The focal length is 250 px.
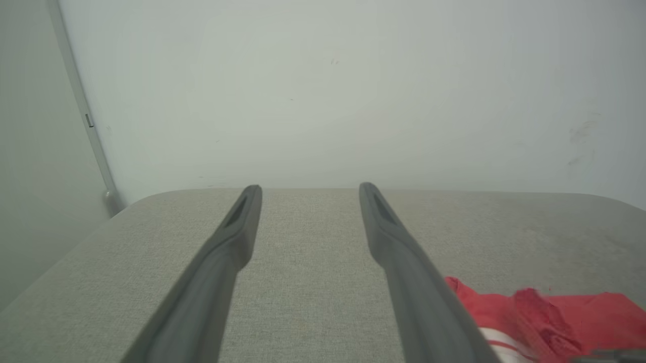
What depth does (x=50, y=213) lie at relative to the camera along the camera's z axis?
0.55 m

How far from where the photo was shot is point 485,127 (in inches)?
26.84

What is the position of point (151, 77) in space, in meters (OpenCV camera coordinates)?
(-0.436, -0.243, 0.618)

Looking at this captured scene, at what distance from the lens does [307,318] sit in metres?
0.25

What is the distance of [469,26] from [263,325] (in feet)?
2.41

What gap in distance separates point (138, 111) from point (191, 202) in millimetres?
384

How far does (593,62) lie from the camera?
610mm

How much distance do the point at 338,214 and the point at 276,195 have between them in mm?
138

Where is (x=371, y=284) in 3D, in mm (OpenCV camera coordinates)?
(57, 129, 287)

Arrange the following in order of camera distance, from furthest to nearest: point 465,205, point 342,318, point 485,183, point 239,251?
point 485,183 > point 465,205 > point 342,318 > point 239,251

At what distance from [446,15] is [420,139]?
0.993 ft

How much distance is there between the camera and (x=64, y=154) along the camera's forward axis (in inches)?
23.11

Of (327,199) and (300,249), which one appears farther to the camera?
(327,199)

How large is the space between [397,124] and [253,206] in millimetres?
644

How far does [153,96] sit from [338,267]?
65.1cm

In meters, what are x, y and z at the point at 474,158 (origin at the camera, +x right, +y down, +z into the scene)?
(0.443, -0.044, 0.717)

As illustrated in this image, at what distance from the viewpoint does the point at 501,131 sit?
27.06 inches

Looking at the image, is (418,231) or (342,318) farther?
(418,231)

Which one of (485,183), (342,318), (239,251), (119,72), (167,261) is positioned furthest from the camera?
(485,183)

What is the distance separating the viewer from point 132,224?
0.40 meters

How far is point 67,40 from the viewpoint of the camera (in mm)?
574

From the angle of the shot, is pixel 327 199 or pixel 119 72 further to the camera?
pixel 119 72

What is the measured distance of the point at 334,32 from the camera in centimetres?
58.5
